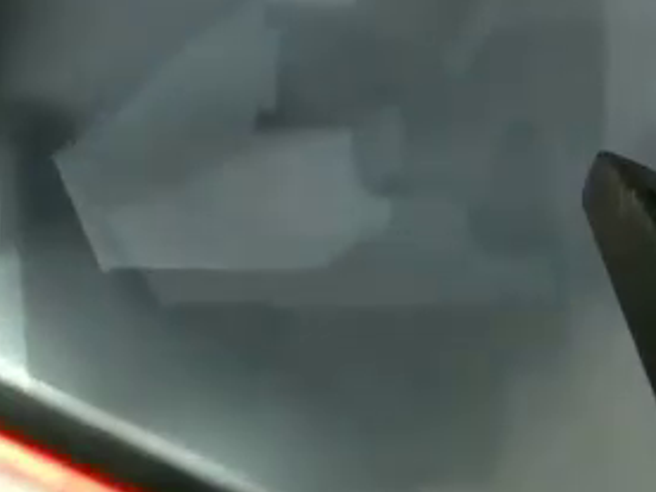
- the spot at column 519, row 58 observed depth: 15.9 cm
- direct distance the spot at column 336, row 431–the spot at column 602, row 345: 5.4 cm
- Distance (the spot at column 310, row 478, the spot at column 519, row 58): 9.1 cm
- the spot at column 310, row 478 z distance from camera: 14.2 cm
- distance from the spot at column 588, row 317 to the spot at column 276, row 424: 6.3 cm
- the spot at column 588, row 317 depth: 15.7 cm
